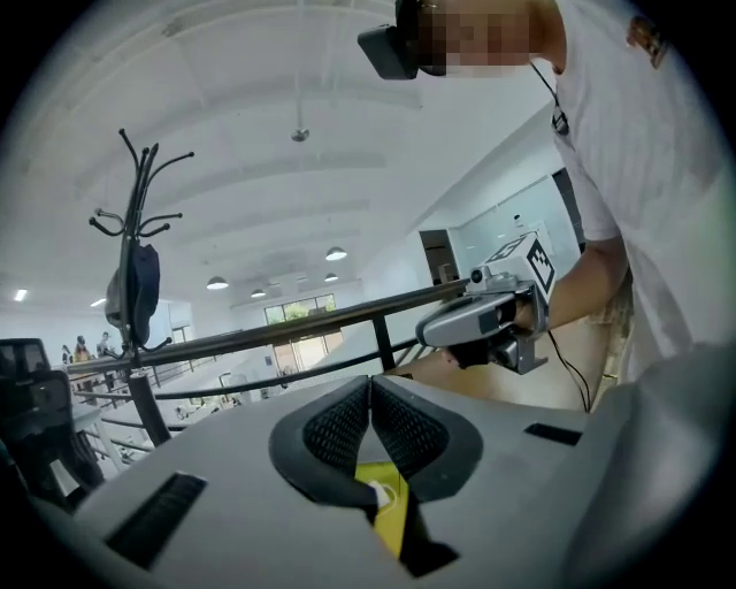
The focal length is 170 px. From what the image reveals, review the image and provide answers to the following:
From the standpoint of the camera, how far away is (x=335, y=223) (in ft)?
18.257

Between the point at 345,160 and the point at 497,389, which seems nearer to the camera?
the point at 497,389

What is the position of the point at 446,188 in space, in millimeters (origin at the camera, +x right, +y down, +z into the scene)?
(1302, -1781, 2533)

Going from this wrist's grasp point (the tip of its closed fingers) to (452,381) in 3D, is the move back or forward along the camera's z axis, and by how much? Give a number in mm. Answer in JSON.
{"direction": "forward", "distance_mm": 328}

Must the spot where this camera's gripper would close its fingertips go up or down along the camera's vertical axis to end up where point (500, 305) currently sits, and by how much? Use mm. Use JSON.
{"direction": "up", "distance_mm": 43}

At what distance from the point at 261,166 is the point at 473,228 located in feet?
18.268

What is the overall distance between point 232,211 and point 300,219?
1.919 meters

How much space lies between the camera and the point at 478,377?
402 millimetres

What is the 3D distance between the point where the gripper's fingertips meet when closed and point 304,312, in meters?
7.858

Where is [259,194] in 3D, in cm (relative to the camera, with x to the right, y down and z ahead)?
(-261.9, -234.7, 340.8)

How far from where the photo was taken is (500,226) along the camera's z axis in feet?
12.114

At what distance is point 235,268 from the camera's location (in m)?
5.801

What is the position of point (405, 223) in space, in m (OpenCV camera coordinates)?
(0.877, -1.709, 4.041)

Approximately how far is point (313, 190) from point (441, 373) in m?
4.728

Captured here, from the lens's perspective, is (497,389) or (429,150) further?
(429,150)

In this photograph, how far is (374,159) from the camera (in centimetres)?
340.5

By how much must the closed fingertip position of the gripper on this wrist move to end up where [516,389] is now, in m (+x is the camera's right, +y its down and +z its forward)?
(0.320, 0.161, 0.179)

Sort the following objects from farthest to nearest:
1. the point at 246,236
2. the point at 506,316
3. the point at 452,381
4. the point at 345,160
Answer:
the point at 246,236 → the point at 345,160 → the point at 452,381 → the point at 506,316

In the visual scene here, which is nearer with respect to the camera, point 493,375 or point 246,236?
point 493,375

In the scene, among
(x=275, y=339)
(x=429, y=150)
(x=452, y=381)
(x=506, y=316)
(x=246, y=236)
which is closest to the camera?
(x=506, y=316)

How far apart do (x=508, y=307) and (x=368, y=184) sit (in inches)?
197.78

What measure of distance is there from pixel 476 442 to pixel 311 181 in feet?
15.354

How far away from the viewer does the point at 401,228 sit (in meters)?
4.244

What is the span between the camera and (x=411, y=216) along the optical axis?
3.735 metres

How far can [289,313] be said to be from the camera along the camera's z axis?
723.2 centimetres

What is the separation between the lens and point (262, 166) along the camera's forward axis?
272.4 cm

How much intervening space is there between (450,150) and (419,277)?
9.724 feet
